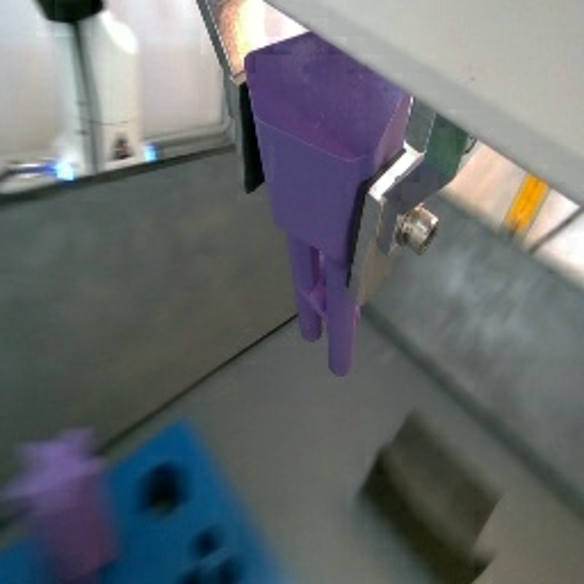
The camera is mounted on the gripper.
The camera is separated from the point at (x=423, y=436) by 0.451 m.
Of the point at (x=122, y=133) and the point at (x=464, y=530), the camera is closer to the point at (x=464, y=530).
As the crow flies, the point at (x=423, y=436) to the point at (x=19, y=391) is 0.449 m.
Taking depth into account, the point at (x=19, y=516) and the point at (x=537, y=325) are 0.667 m apart.
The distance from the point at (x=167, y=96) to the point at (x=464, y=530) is 0.969 m.
